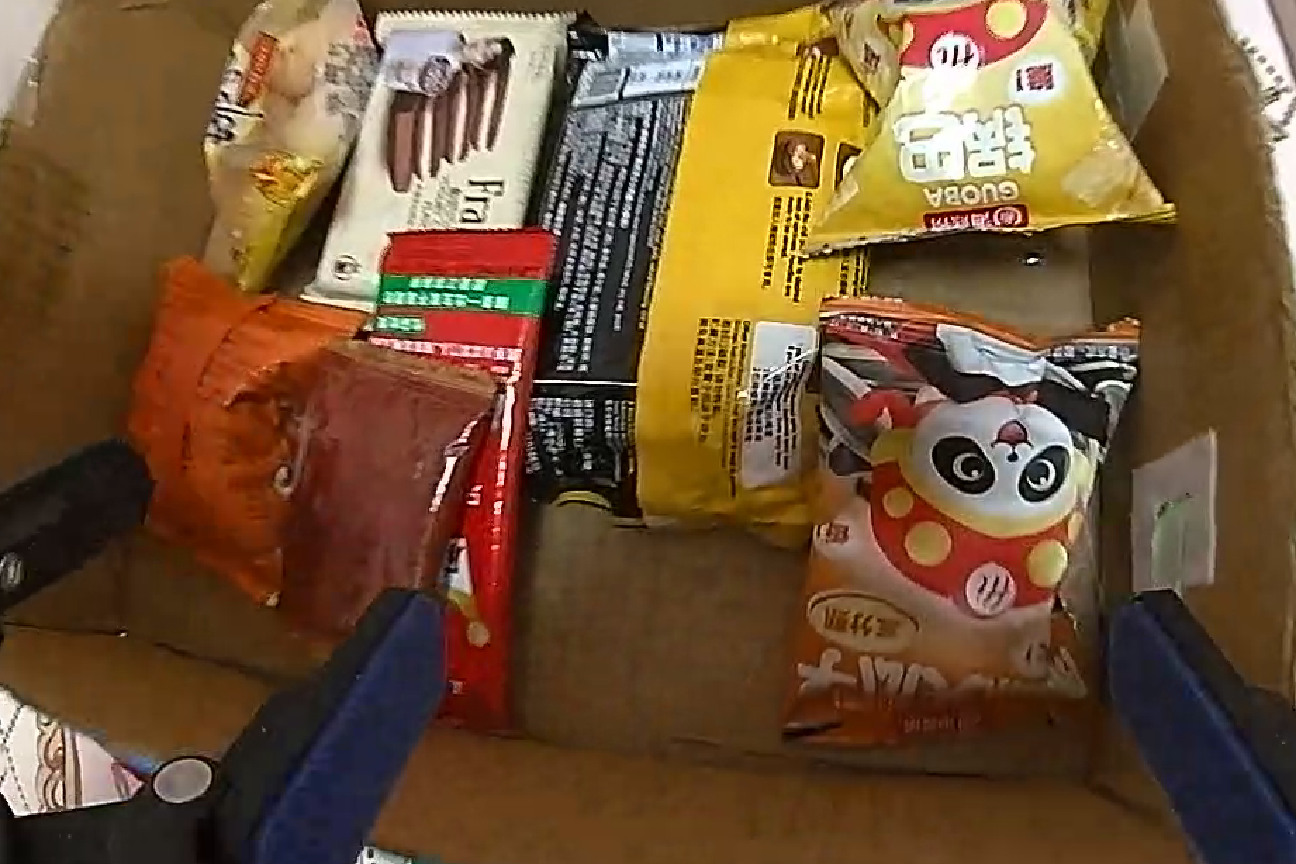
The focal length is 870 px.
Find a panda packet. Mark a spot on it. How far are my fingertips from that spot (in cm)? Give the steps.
Where the fingertips would meet: at (783, 595), depth ~ 12.9 cm
Panda packet: at (964, 438), depth ~ 20.7 cm
Forward = object depth - fingertip depth = 20.7 - 12.9 = 7.8 cm
Right of the fingertips ~ 4.4 cm
Down from the fingertips ~ -1.7 cm
Straight-line distance = sqrt(forward**2 + right**2 + down**2) = sqrt(7.8**2 + 4.4**2 + (-1.7)**2) = 9.1 cm
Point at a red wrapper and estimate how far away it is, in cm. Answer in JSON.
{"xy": [465, 297], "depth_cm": 24.8}
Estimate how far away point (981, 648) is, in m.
0.20
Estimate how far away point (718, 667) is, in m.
0.23
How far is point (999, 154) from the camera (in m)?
0.21
